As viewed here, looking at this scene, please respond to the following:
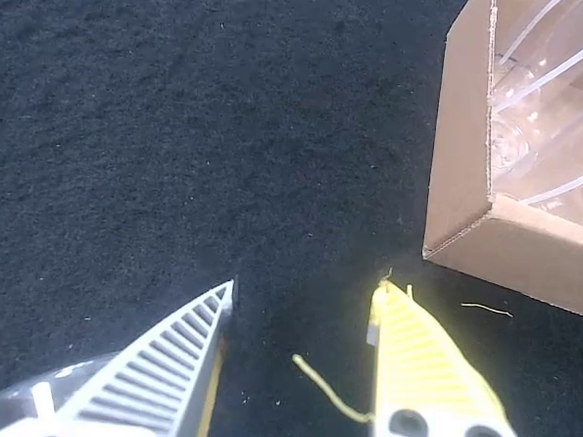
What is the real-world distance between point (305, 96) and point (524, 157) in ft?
0.384

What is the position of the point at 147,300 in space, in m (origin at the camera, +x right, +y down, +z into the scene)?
(-0.052, 0.030, 0.161)

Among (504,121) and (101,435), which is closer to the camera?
(101,435)

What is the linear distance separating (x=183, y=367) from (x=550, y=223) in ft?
0.421

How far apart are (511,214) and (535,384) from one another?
8.0cm

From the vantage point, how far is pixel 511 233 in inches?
6.25

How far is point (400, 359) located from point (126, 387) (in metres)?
0.056

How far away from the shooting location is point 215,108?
0.654 feet

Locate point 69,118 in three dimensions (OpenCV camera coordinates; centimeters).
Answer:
(-9.1, -4.1, 18.1)

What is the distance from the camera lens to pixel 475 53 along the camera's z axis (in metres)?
0.200

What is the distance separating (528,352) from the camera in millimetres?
188

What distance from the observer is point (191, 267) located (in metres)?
0.170

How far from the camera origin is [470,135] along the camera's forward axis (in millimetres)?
179

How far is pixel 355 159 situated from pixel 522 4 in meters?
0.125

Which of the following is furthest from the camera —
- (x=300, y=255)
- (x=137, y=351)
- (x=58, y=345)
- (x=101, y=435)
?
(x=300, y=255)

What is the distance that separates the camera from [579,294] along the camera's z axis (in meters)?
0.185

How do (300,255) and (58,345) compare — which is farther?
(300,255)

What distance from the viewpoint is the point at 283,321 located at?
0.170 m

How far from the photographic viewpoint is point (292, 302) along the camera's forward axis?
0.173 meters

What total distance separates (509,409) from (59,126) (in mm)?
211

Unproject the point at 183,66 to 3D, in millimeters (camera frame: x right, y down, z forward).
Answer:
(-50, -70, 204)

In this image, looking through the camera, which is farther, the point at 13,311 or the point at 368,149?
the point at 368,149

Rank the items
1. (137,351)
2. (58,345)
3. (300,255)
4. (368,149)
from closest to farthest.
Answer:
(137,351), (58,345), (300,255), (368,149)
